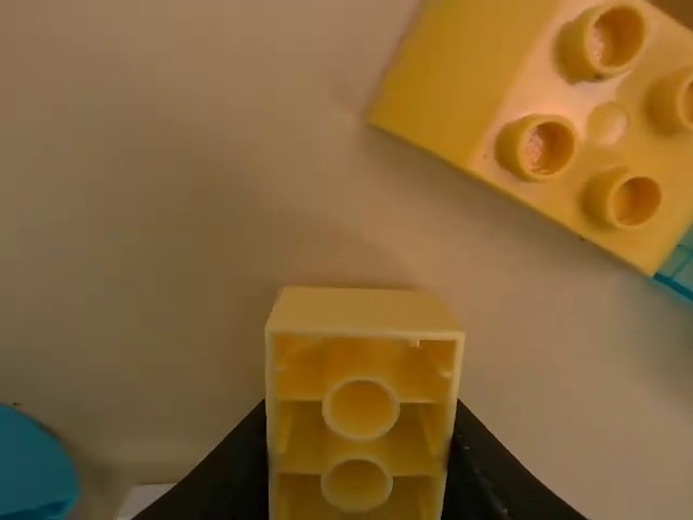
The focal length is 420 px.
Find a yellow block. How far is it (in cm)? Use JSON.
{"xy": [364, 313], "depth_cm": 7.6}
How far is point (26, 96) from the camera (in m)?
0.078
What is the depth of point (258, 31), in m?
0.076
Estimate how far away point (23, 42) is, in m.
0.075
